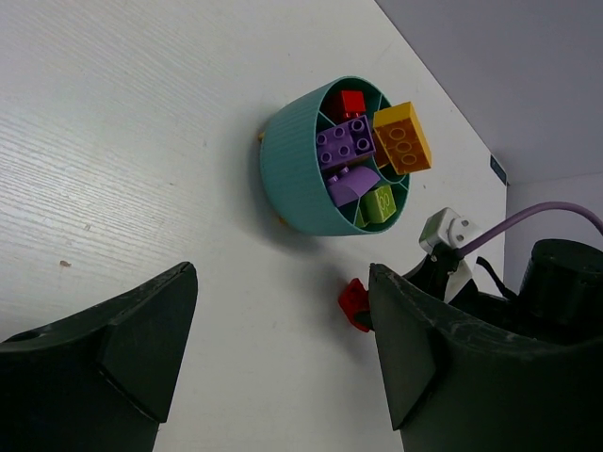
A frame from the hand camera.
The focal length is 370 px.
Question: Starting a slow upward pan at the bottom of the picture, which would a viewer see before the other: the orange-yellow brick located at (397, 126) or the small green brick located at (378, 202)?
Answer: the small green brick

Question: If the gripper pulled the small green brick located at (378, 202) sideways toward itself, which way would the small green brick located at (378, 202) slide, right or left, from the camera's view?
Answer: left

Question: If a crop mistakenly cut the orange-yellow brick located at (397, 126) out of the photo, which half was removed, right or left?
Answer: right

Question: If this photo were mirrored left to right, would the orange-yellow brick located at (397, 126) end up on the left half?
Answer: yes

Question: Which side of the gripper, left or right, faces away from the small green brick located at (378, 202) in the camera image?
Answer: left

